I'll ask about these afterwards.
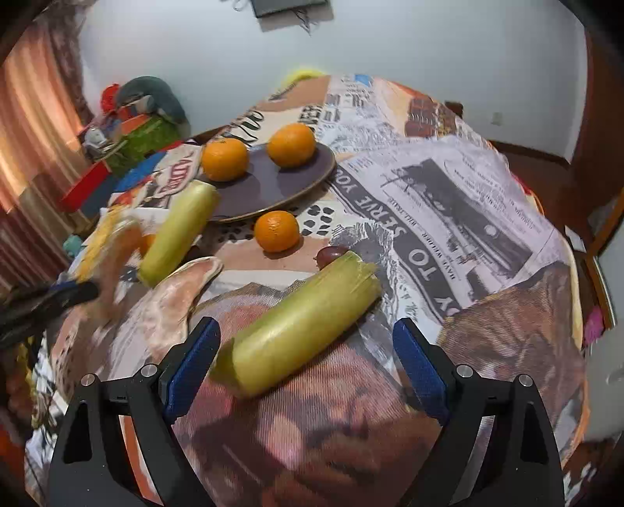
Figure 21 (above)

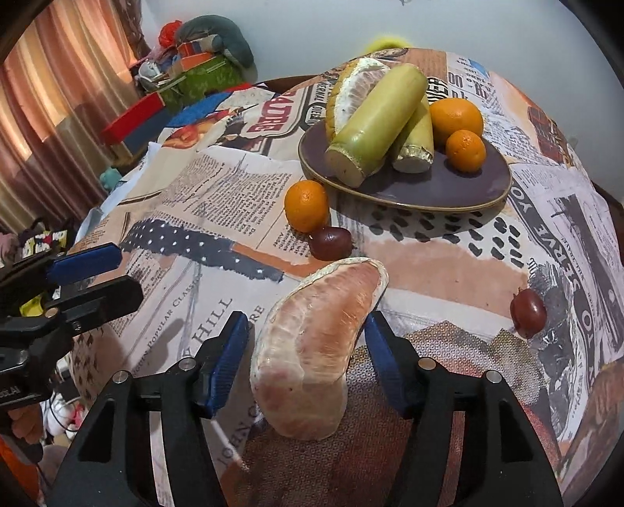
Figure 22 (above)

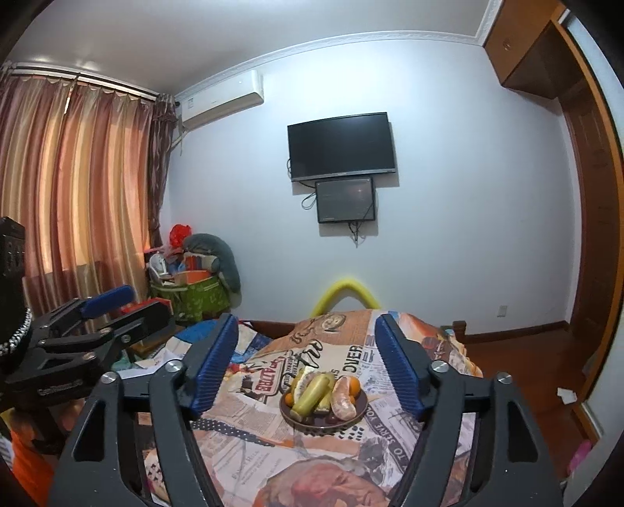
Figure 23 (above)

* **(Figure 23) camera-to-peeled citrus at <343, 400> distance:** 431 millimeters
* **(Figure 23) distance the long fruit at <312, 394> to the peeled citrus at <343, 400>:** 66 millimeters
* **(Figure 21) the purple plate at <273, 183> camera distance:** 279 millimeters
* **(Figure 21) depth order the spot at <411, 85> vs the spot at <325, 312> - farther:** the spot at <411, 85>
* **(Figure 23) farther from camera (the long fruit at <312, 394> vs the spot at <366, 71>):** the spot at <366, 71>
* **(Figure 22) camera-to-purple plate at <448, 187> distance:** 156 millimeters
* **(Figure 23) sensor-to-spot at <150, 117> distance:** 1730 millimeters
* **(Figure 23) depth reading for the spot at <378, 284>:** 1657 millimeters
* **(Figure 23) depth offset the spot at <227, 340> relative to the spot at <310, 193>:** -1592 millimeters
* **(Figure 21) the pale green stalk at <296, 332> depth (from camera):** 119 millimeters
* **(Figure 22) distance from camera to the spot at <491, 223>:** 134 millimeters
